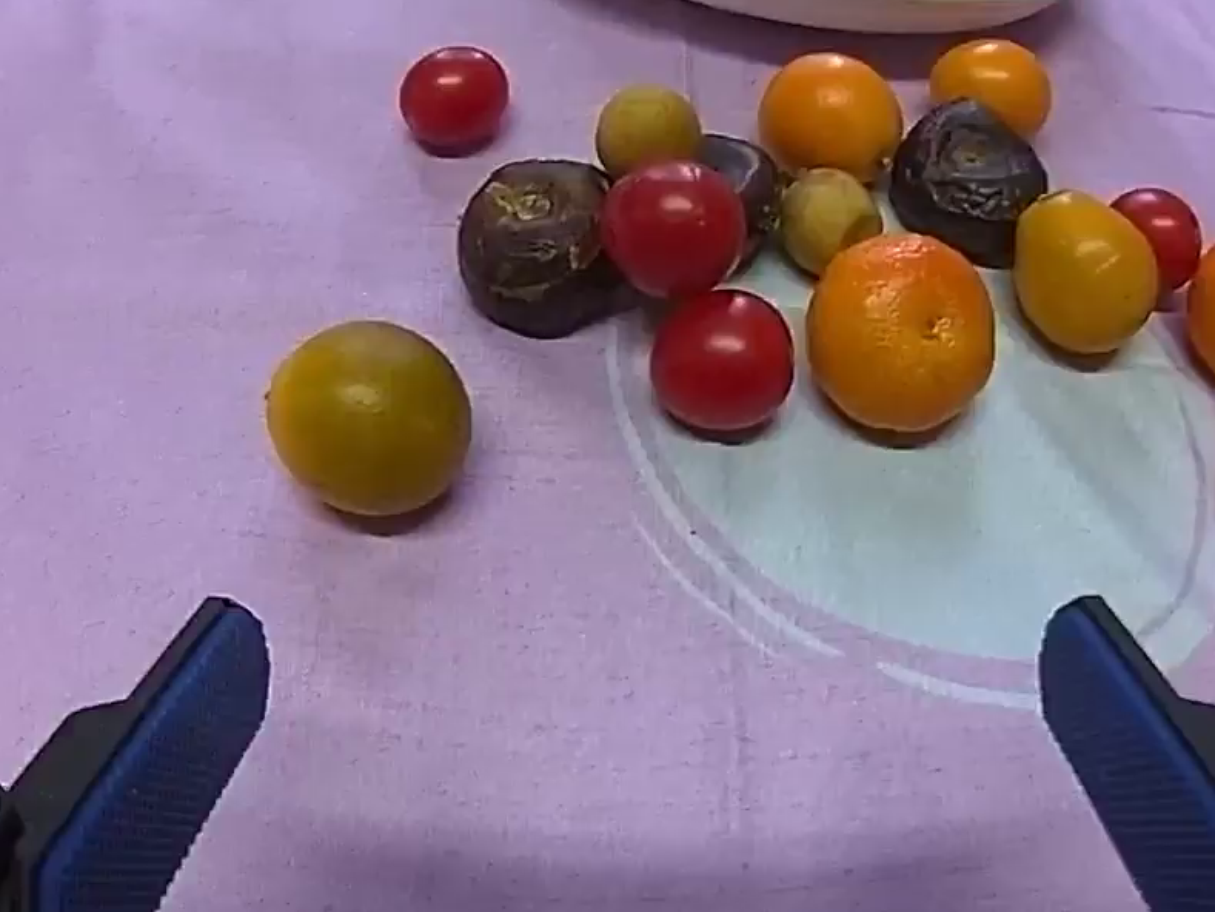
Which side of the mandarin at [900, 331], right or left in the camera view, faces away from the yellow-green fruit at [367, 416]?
right

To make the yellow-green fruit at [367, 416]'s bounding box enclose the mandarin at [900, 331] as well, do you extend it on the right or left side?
right

